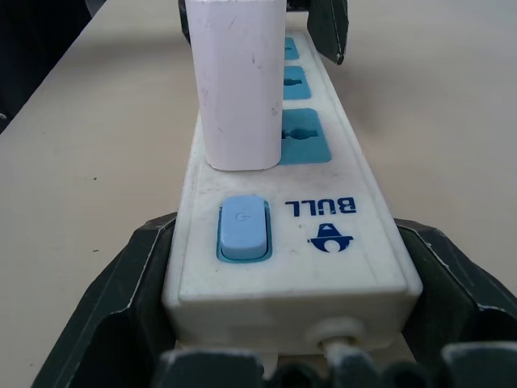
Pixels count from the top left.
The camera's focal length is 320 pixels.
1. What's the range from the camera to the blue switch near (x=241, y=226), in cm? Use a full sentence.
The blue switch near (x=241, y=226) sits 7.4 cm from the camera.
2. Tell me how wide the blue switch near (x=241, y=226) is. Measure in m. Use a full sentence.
The real-world width of the blue switch near (x=241, y=226) is close to 0.012 m.
